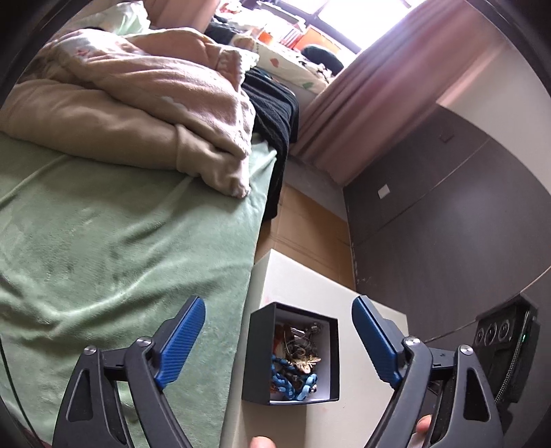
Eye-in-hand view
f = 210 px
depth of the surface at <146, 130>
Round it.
24 centimetres
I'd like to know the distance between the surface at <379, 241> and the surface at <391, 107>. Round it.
97 centimetres
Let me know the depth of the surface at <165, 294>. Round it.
21 centimetres
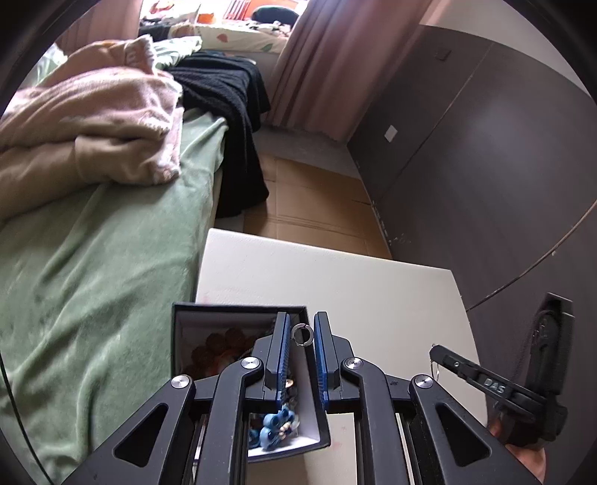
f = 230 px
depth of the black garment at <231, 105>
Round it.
45 centimetres
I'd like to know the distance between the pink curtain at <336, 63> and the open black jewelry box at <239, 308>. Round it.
148 centimetres
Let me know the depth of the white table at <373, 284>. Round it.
30 centimetres
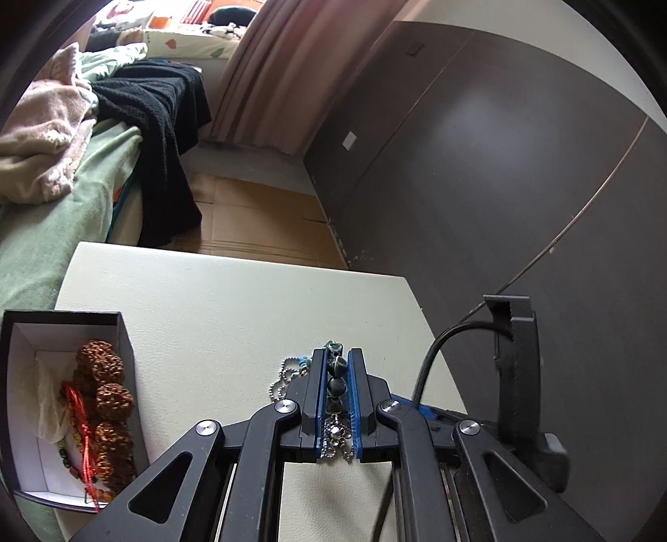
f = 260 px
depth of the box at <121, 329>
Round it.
11 centimetres
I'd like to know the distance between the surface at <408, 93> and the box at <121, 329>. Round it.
118 centimetres
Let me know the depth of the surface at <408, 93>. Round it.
81 centimetres
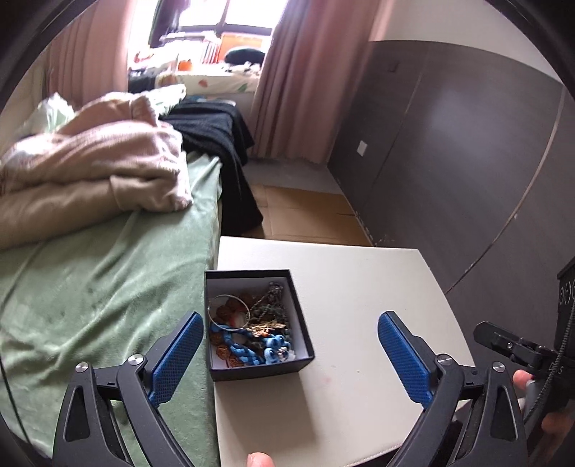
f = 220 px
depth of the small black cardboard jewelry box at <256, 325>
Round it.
24 centimetres
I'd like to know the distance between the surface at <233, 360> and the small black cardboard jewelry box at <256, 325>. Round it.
5 centimetres
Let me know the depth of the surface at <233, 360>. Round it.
21 centimetres
